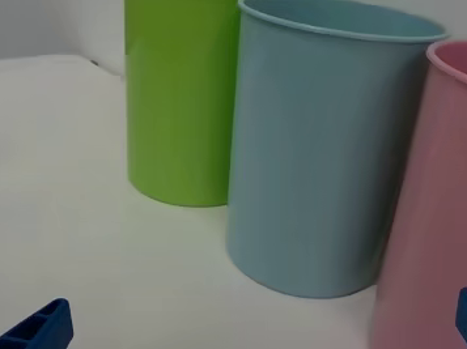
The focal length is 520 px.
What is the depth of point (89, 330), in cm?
37.2
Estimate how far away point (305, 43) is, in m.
0.337
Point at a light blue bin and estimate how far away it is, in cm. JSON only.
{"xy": [325, 116], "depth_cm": 35.7}
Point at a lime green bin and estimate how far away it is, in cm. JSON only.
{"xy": [181, 38], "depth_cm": 45.5}
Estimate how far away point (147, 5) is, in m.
0.453
